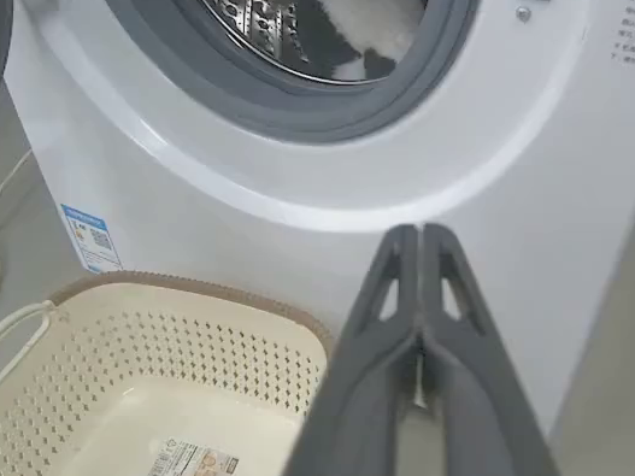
The estimated depth of the point at column 527, row 341 from the camera is 50 cm.
Measured from the camera, the farther of the point at column 81, row 165 and the point at column 571, row 22 is the point at column 81, row 165.
The depth of the point at column 172, row 470 minus the depth of the point at column 544, row 88 comes out to 26 cm.
